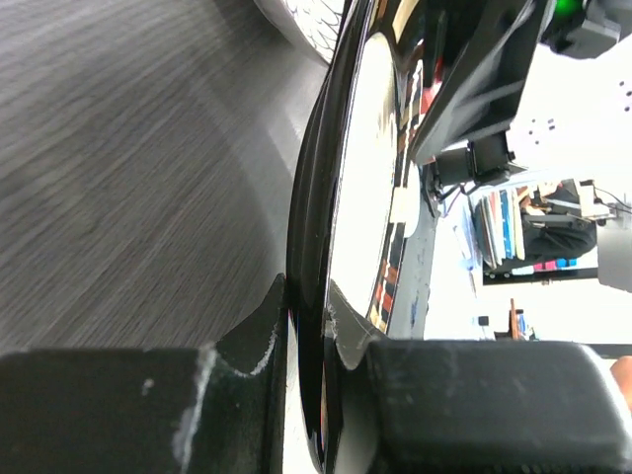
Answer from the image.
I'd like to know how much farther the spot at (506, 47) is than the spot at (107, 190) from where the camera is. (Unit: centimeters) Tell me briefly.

Close to 5.8cm.

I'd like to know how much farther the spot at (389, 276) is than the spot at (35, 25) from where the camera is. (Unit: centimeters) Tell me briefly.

Close to 14.2cm.

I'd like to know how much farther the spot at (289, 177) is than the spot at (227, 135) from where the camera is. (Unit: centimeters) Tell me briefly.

Close to 5.4cm.

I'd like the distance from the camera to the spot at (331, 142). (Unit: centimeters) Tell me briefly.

11.1cm.

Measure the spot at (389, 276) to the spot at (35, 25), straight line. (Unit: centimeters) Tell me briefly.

Approximately 23.4cm.

